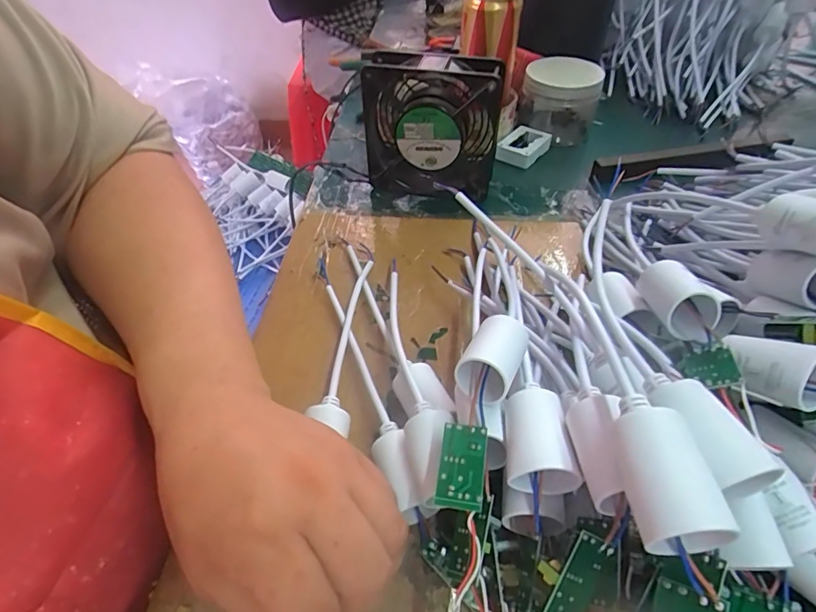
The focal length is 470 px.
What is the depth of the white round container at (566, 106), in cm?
54.2
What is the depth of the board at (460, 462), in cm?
21.7
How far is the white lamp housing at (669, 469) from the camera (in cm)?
16.7
